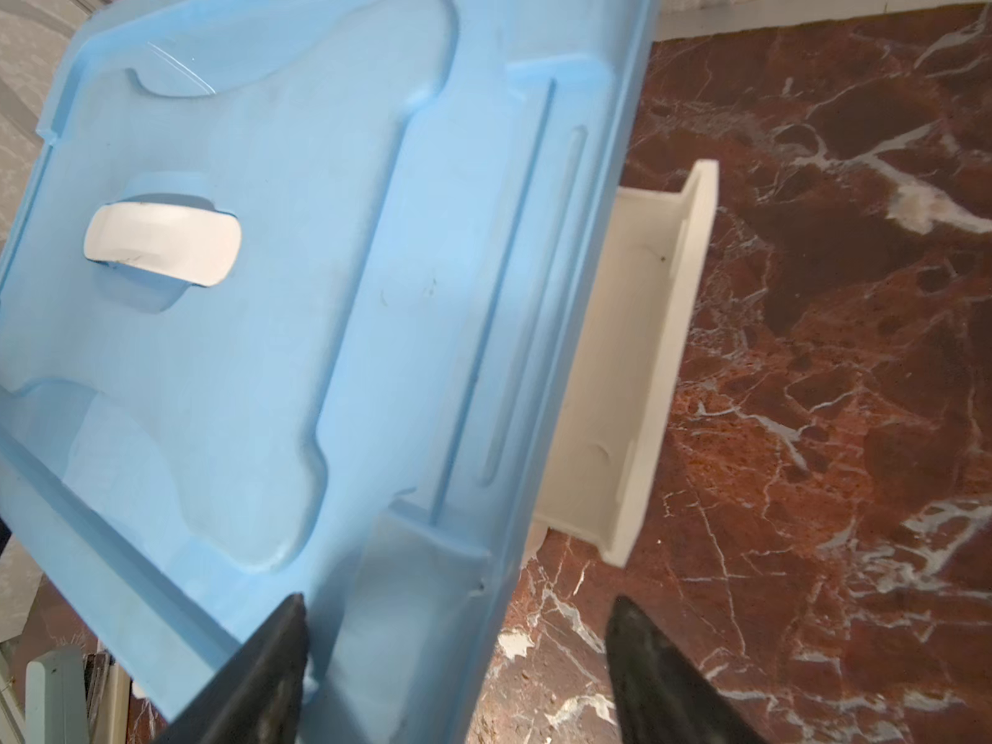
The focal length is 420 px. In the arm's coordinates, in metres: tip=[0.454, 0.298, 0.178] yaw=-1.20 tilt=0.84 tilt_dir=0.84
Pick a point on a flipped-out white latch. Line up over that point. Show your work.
Flipped-out white latch: pixel (626, 360)
Where the gripper would land: (447, 614)
Gap right in the picture: about 0.042 m
Gap up in the picture: about 0.056 m
Picture right, in the arm's axes = (cos(yaw), sin(yaw)) = (cos(-1.20), sin(-1.20)) = (0.362, -0.932)
Picture up, in the arm's axes = (-sin(yaw), cos(yaw)) = (0.932, 0.362)
Move = gap right * picture right + gap up * picture up = 0.042 * (0.362, -0.932) + 0.056 * (0.932, 0.362) = (0.067, -0.019) m
Target = tip + move = (0.454, 0.298) + (0.067, -0.019) = (0.521, 0.279) m
Length of the move = sqrt(0.067^2 + (-0.019)^2) = 0.070 m
Already lined up (within 0.02 m)? 0.070 >= 0.02, so no
